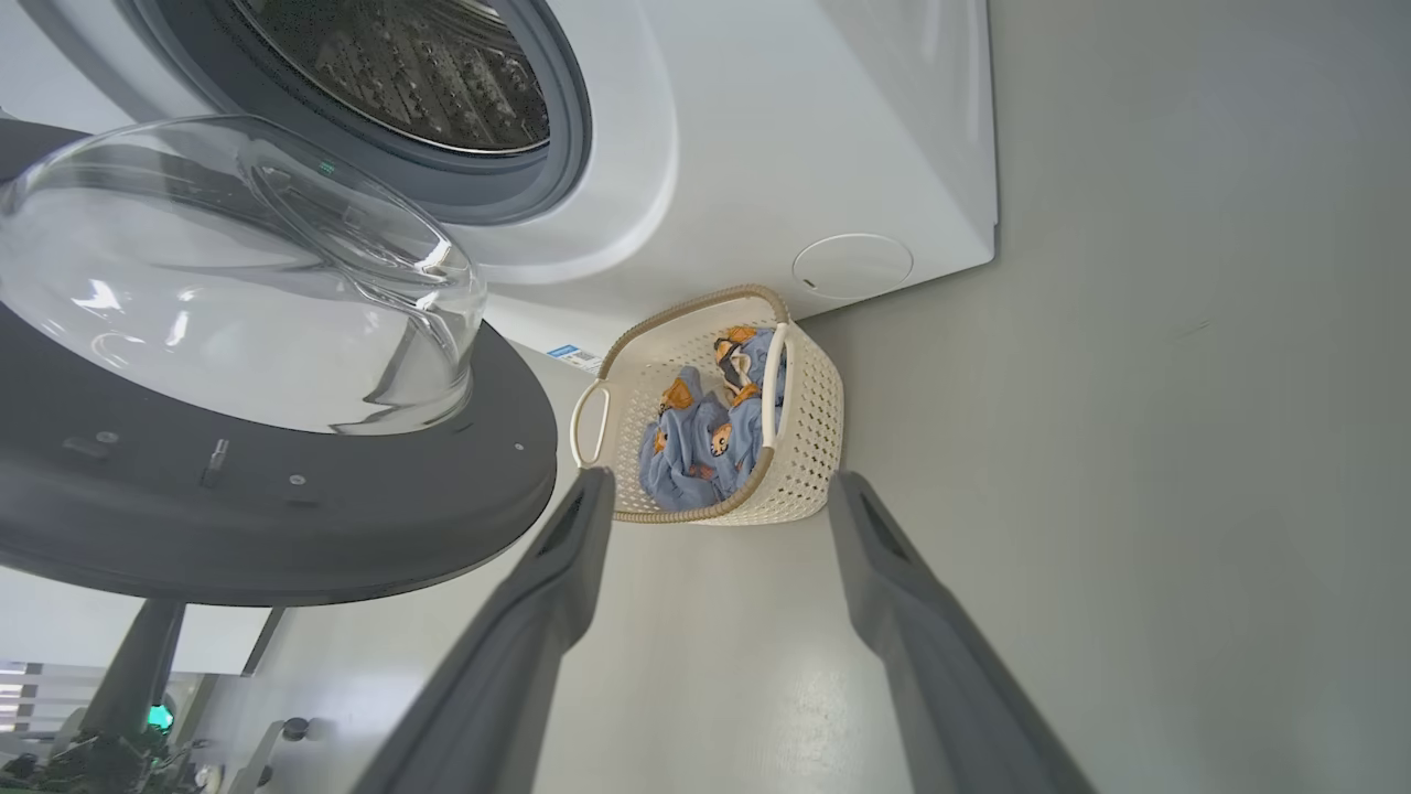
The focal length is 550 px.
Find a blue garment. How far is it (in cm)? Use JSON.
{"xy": [674, 459], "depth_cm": 57.8}
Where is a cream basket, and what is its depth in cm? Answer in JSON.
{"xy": [668, 343], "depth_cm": 63.3}
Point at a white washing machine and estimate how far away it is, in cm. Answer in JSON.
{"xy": [664, 150], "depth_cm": 40.2}
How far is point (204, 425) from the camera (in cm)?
27.2
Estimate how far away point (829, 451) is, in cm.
50.2
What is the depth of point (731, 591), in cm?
56.4
